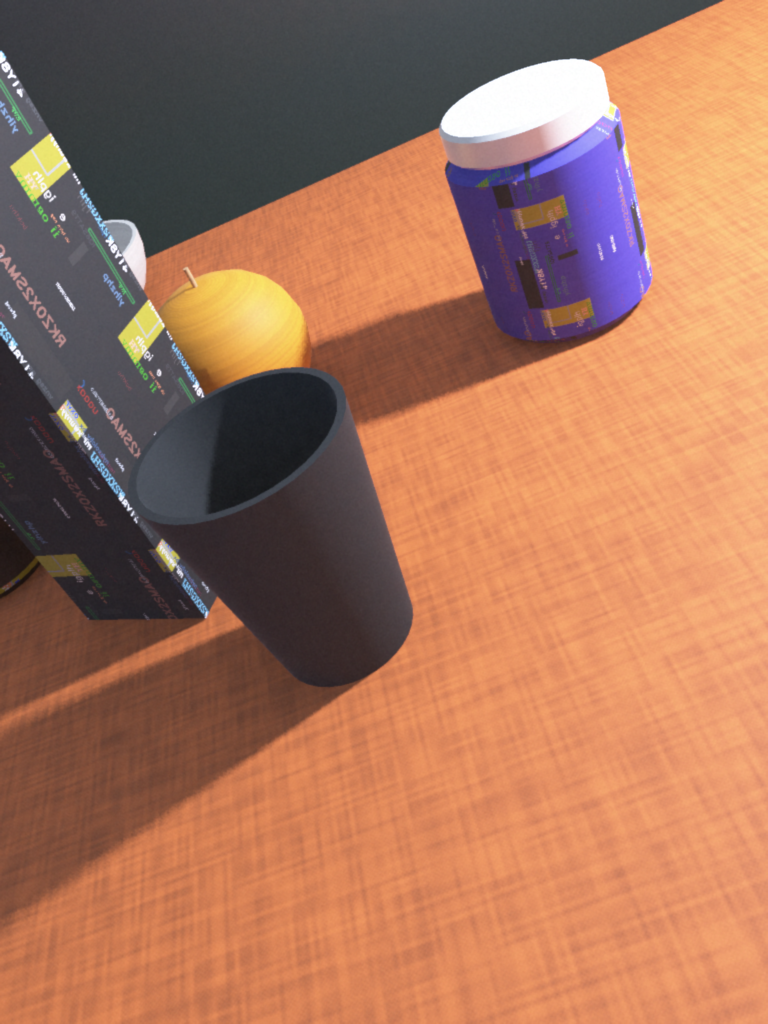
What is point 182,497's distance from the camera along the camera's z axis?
1.067 ft

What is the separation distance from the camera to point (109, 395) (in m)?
0.348

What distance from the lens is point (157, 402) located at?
37.2 centimetres

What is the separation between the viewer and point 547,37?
3.225 ft

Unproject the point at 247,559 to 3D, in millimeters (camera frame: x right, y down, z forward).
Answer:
(-41, 14, 284)

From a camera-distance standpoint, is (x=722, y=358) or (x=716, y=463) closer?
(x=716, y=463)

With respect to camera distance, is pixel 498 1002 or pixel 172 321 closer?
pixel 498 1002

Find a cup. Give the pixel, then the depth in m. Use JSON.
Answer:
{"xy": [289, 537], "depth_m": 0.282}

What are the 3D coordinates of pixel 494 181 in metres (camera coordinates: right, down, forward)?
(0.047, -0.140, 0.396)

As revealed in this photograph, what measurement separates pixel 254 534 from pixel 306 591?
0.032 m

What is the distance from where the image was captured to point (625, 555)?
0.334m

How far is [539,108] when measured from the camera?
38.7 cm

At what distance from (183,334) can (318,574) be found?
0.196 meters

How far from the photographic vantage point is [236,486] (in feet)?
1.124

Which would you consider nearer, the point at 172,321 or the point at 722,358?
the point at 722,358

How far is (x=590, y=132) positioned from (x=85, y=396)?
232 mm

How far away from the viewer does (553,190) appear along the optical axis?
39.3 centimetres

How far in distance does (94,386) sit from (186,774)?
14.4 centimetres
